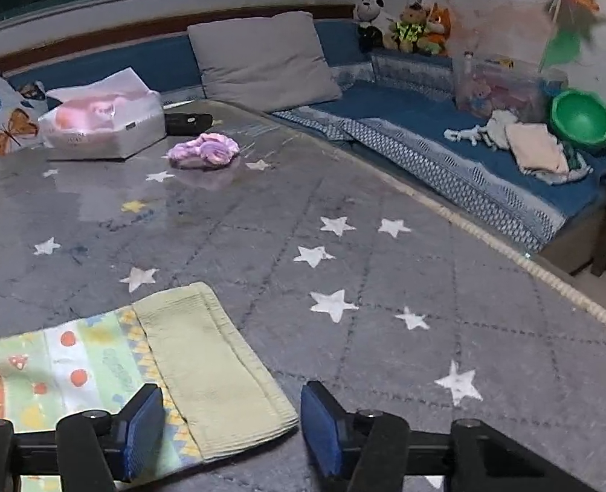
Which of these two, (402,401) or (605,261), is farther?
(605,261)

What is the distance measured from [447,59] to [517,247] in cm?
175.8

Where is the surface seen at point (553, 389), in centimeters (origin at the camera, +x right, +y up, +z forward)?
(11.2, -5.9, 16.9)

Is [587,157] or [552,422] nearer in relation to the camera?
[552,422]

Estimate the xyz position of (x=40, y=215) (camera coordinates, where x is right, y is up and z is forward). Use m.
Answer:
(-0.216, 0.030, 0.328)

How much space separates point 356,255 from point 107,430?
0.193 m

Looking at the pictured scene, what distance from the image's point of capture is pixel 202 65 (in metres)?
1.803

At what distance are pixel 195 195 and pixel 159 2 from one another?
7.704 ft

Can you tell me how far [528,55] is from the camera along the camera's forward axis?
156.0 centimetres

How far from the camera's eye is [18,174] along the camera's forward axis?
1.407 ft

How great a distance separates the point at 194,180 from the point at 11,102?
4.705ft

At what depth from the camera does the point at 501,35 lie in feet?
5.392

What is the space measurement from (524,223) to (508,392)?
99.6 centimetres

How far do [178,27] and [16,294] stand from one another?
7.219ft

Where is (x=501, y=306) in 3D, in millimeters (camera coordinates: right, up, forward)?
(105, -29, 218)

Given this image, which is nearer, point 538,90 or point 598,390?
point 598,390

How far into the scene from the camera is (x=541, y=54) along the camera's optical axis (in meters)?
1.503

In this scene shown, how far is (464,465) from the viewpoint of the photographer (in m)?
0.068

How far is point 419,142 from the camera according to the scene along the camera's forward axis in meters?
1.393

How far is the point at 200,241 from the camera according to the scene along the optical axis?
0.915 feet

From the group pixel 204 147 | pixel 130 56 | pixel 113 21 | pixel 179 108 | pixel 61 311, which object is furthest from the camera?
pixel 113 21

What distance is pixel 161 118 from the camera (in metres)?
0.474

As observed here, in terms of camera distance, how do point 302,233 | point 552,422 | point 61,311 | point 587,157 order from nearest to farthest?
point 552,422, point 61,311, point 302,233, point 587,157
